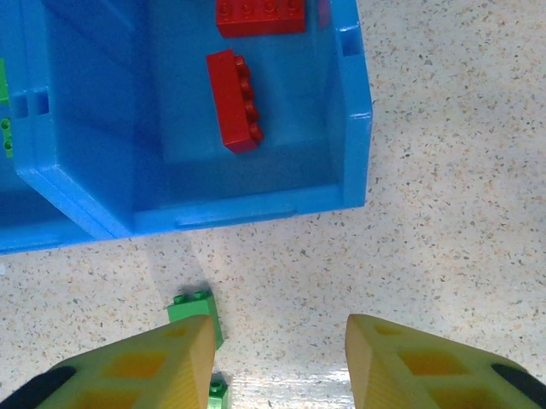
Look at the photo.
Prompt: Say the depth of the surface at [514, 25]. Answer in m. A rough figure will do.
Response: around 0.23 metres

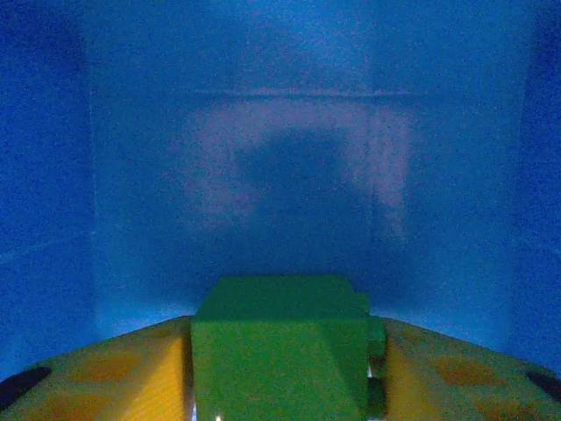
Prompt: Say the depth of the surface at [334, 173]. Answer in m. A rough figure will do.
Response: around 0.10 metres

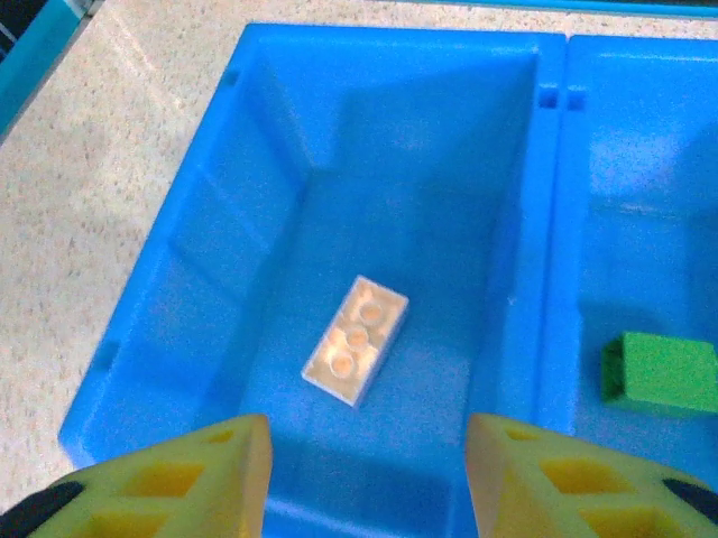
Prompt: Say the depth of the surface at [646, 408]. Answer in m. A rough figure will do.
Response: around 0.21 metres

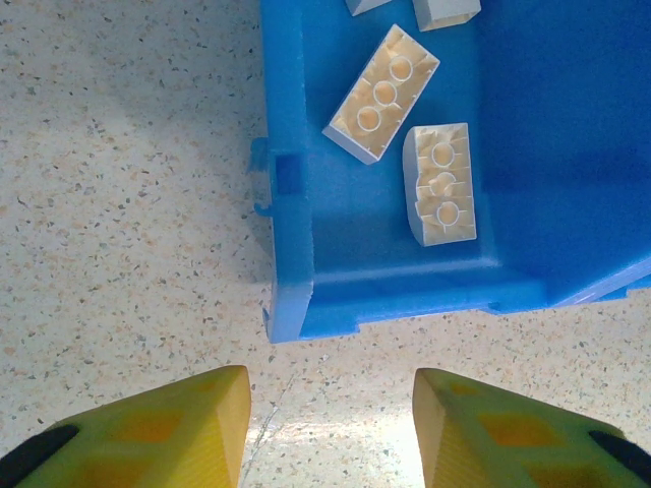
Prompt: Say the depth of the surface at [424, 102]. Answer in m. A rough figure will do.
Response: around 0.23 metres

